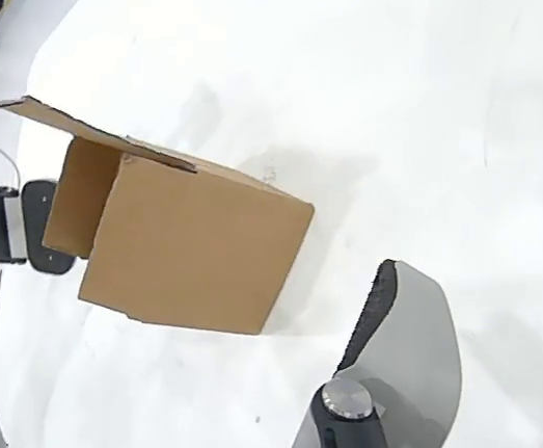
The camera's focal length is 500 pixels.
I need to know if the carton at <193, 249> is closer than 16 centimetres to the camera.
no
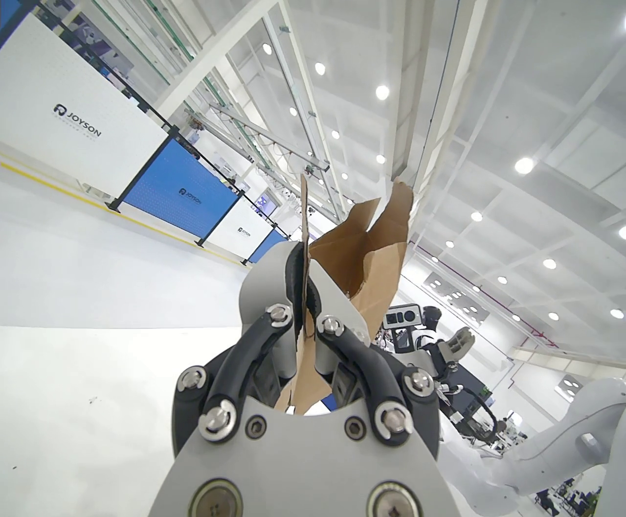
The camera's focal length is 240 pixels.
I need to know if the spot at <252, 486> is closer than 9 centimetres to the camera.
yes
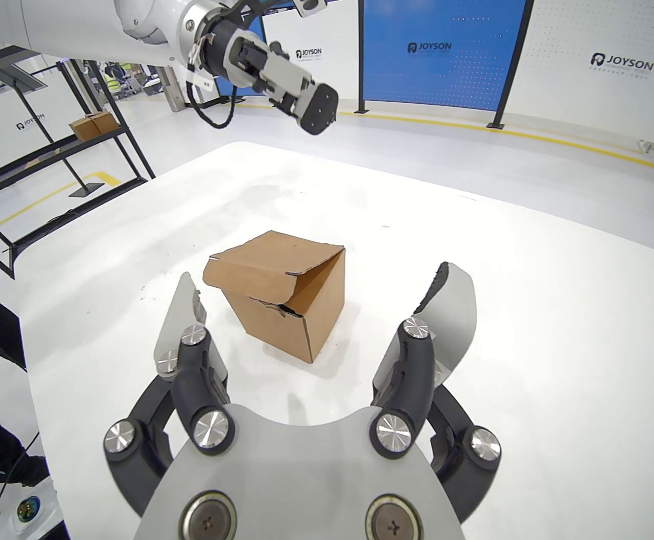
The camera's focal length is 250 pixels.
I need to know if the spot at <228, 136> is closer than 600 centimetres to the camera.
yes
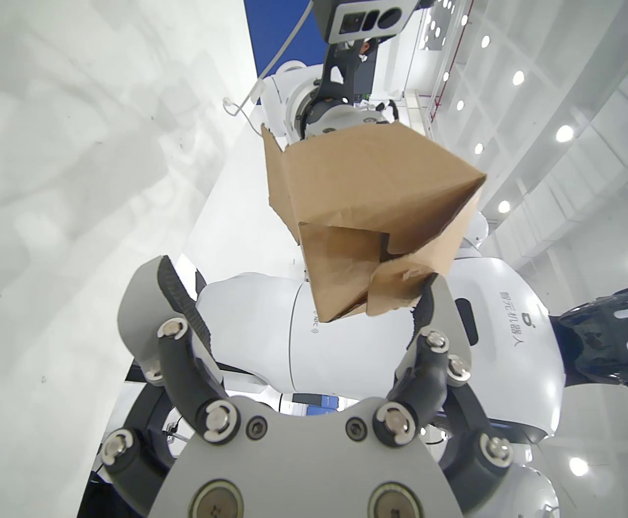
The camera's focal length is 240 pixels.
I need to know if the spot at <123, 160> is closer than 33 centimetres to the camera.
yes
